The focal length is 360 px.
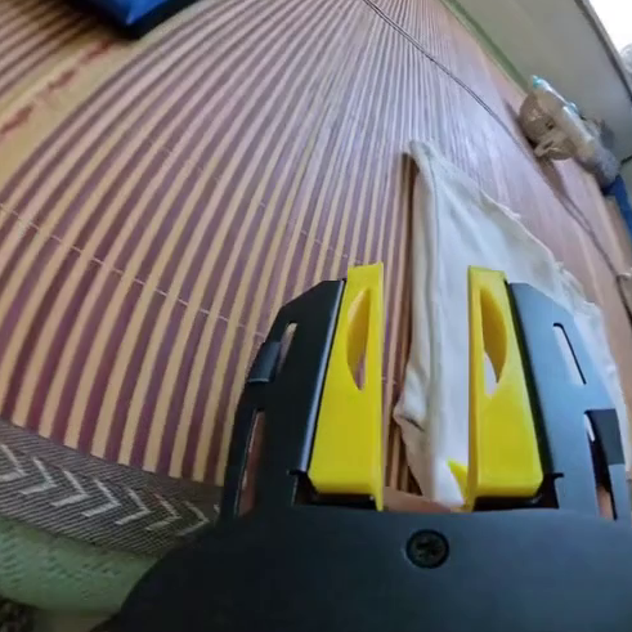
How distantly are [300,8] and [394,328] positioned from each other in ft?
2.233

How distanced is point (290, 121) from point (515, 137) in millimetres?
1241

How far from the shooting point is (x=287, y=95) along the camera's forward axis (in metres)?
0.473

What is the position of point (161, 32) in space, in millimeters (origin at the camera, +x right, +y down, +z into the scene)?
(-228, -347, 371)

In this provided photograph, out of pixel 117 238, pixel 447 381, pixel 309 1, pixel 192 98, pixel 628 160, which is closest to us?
pixel 117 238

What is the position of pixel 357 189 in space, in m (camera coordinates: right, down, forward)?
(0.054, -0.179, 0.497)

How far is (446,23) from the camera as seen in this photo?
4.400ft

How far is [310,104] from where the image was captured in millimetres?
496

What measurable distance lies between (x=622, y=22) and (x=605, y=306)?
3452 mm

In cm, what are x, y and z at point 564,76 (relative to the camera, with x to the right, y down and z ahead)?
(210.3, -214.3, 222.4)

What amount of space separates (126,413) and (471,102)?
1.261 m

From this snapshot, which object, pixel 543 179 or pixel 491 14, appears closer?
pixel 543 179

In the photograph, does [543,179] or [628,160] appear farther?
[628,160]

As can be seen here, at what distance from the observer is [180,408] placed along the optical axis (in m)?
0.283

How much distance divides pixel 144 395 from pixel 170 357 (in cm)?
3.7

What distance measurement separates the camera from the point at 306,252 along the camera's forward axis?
408 millimetres

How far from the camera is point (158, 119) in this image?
342 millimetres

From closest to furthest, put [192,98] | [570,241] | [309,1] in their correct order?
1. [192,98]
2. [309,1]
3. [570,241]

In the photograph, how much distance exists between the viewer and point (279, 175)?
419 mm

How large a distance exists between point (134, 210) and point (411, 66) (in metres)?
0.867

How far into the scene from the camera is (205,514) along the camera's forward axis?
26.3 cm

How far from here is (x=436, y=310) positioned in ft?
1.503

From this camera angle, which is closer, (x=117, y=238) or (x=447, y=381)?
(x=117, y=238)
